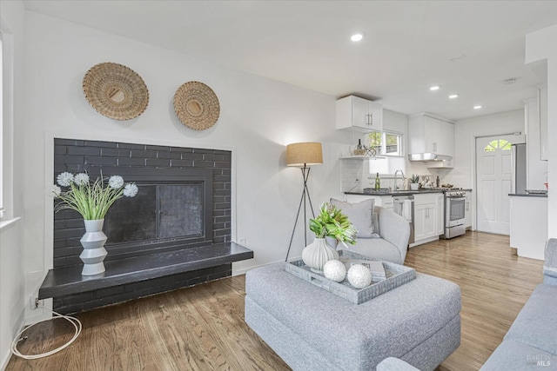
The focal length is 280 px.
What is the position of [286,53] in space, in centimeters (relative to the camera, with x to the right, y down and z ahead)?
(9, -139, 292)

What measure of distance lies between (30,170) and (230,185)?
175 centimetres

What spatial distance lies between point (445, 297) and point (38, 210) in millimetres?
2940

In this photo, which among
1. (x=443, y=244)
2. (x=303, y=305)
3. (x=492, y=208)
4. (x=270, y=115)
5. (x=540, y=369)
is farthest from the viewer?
(x=492, y=208)

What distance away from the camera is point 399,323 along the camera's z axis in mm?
1264

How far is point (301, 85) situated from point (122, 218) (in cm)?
278

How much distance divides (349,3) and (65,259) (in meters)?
3.10

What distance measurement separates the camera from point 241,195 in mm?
3326

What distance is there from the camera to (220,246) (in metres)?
3.01

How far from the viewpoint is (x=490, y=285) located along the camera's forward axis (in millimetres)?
2883

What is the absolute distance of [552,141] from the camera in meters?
2.47

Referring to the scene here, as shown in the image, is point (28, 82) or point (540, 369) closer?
point (540, 369)

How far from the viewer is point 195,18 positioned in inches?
91.8

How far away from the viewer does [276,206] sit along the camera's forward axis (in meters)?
3.64

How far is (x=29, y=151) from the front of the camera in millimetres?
2172

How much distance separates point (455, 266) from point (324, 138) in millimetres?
2446

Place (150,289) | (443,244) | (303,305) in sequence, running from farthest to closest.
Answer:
1. (443,244)
2. (150,289)
3. (303,305)

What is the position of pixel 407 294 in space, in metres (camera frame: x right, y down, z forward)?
(0.71, 0.60, 1.52)

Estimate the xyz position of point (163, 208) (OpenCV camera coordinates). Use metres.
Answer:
(-1.18, 0.24, 2.84)

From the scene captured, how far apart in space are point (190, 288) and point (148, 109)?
73.6 inches

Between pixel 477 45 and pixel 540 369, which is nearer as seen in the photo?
pixel 540 369

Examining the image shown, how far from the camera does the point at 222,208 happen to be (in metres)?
3.19

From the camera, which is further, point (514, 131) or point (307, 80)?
point (514, 131)
